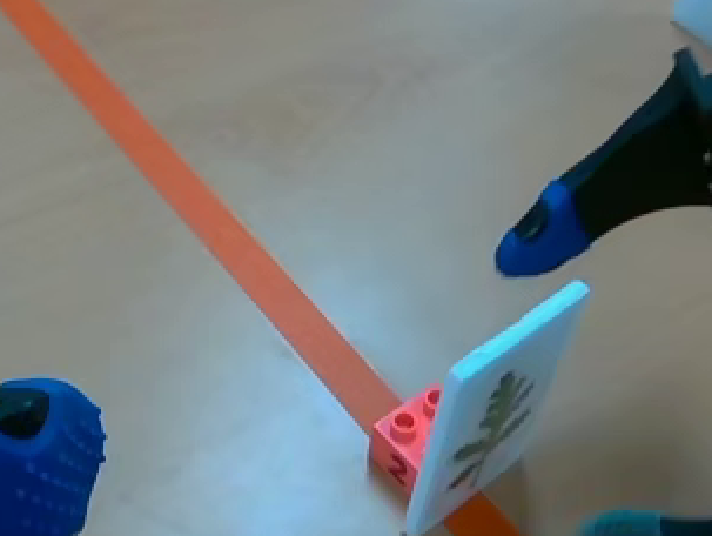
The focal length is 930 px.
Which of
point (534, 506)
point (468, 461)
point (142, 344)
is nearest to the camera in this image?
point (468, 461)

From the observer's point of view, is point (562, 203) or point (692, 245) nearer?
point (562, 203)

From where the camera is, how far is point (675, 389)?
0.354m

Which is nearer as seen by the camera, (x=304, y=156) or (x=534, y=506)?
(x=534, y=506)

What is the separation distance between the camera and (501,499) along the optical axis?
12.50 inches

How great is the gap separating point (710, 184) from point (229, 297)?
186 mm

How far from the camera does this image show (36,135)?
0.420 m

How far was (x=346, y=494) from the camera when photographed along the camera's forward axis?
0.315 m

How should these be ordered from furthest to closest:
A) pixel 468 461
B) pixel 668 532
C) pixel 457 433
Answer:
pixel 468 461 > pixel 457 433 > pixel 668 532

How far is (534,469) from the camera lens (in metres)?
0.326

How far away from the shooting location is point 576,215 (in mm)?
292

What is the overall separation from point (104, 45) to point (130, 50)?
0.043 ft

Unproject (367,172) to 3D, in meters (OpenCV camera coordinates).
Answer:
(0.005, -0.041, 0.420)

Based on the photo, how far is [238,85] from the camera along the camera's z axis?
1.485 ft

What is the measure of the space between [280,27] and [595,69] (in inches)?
6.36

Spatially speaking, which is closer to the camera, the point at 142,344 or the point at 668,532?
the point at 668,532

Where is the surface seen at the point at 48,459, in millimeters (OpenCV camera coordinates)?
(-34, 21, 100)

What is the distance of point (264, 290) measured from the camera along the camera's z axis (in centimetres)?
37.2

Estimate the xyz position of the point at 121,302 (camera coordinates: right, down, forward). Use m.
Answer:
(-0.091, 0.014, 0.363)

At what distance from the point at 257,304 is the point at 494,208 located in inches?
4.60

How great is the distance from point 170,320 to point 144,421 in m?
0.046

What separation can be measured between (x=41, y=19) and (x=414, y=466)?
30.8 cm

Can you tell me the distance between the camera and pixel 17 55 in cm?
45.6
